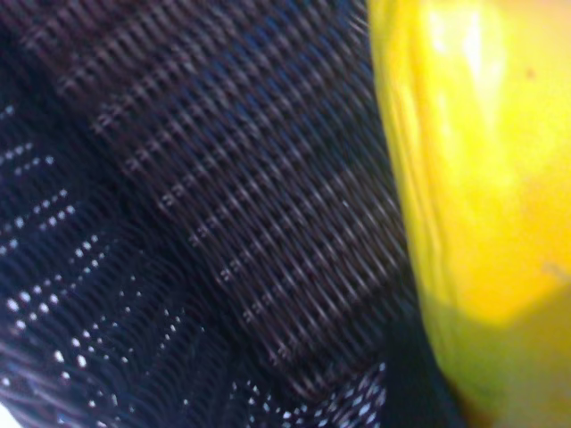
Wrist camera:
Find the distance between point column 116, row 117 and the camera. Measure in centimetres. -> 25.2 cm
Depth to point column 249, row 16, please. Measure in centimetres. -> 25.7 cm
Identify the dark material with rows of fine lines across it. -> black woven mesh
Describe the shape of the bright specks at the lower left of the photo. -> small, roundish dots
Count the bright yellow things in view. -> one
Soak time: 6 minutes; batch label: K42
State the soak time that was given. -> The soak time is 6 minutes.
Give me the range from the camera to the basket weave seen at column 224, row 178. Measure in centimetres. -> 26.2 cm
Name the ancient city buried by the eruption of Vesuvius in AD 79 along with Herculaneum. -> Pompeii
